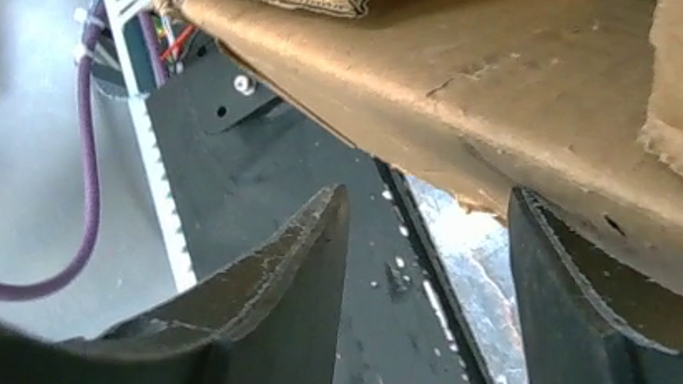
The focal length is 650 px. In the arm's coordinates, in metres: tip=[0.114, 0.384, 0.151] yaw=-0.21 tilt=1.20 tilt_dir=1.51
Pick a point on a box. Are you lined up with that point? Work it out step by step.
Box: at (492, 75)
Going straight down, the gripper lands at: (554, 253)
Gap right in the image ≈ 0.018 m, ignoring height (the point only appears left of the landing spot because of the viewpoint)
Gap up in the image ≈ 0.024 m
Image right, in the arm's axes = (cos(yaw), sin(yaw)) = (cos(-0.21), sin(-0.21)) = (0.978, -0.208)
Image up, in the arm's axes = (-sin(yaw), cos(yaw)) = (0.208, 0.978)
Move = gap right × image right + gap up × image up = 0.018 × (0.978, -0.208) + 0.024 × (0.208, 0.978) = (0.023, 0.020) m
New position = tip + move = (0.114, 0.384) + (0.023, 0.020) = (0.137, 0.404) m
Length of the move = √(0.023² + 0.020²) = 0.030 m
Lined up (within 0.02 m)? 0.030 ≥ 0.02, so no
